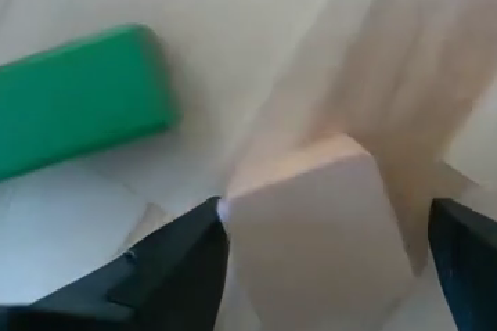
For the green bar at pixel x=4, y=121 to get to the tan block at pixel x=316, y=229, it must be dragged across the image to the right.
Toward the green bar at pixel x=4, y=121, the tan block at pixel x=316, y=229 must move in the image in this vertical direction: up.
